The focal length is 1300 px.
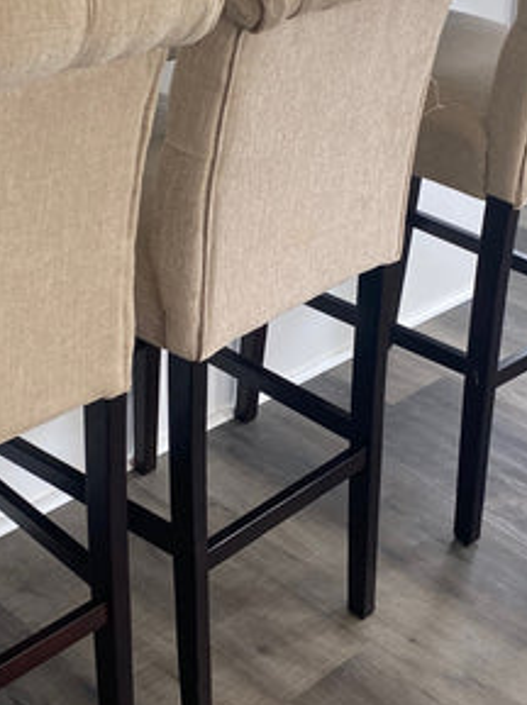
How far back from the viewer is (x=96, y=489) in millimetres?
1550

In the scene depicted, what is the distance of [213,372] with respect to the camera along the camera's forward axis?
95.6 inches

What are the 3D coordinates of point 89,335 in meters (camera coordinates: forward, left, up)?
(1.41, 0.19, 0.02)

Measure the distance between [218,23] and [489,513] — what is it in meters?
1.29

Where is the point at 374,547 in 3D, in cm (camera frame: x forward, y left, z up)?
(205, -17, -31)

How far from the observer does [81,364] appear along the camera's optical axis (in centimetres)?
142

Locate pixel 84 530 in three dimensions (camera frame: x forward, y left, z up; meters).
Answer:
(2.27, 0.31, -0.31)

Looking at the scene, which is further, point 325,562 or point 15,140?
point 325,562

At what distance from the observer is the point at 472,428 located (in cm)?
219

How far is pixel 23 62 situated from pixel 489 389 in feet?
4.23

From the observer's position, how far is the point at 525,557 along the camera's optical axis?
226cm

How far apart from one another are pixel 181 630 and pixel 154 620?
33 centimetres

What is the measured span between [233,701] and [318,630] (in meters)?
0.21

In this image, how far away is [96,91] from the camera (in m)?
1.21

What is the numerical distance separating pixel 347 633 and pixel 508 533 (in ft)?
1.33

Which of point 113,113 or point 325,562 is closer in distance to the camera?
point 113,113

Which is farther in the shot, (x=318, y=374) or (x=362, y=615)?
(x=318, y=374)

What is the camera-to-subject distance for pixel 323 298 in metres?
2.24

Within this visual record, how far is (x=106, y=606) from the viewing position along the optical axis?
1.62m

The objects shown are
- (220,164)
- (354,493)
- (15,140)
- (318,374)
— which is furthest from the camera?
(318,374)

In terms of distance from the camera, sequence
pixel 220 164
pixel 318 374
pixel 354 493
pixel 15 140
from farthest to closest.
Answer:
pixel 318 374
pixel 354 493
pixel 220 164
pixel 15 140

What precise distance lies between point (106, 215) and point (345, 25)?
0.36 meters

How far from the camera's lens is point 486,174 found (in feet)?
6.53
